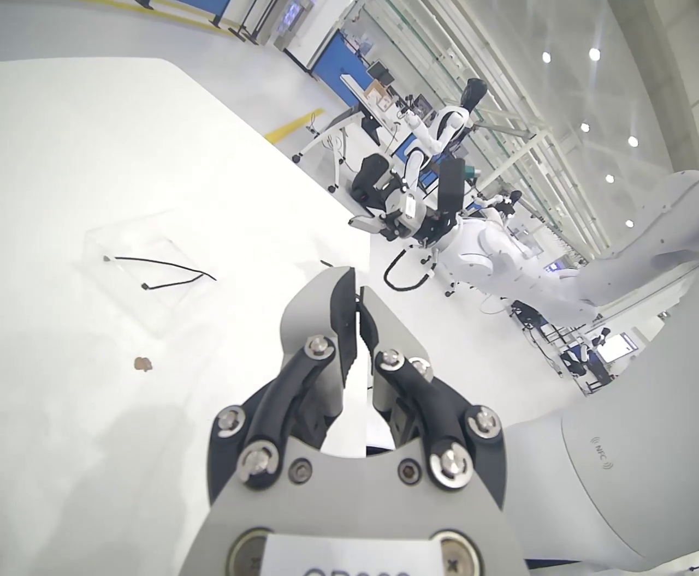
Depth estimate for point [130, 305], please. Reply in plain English.
=> Looking through the camera, point [130, 305] is about 0.218 m away.
Depth estimate for point [287, 454], please. Reply in plain English.
=> Looking through the camera, point [287, 454] is about 0.063 m away.
Depth estimate for point [232, 421], please. Reply in plain English.
=> Looking through the camera, point [232, 421] is about 0.071 m away.
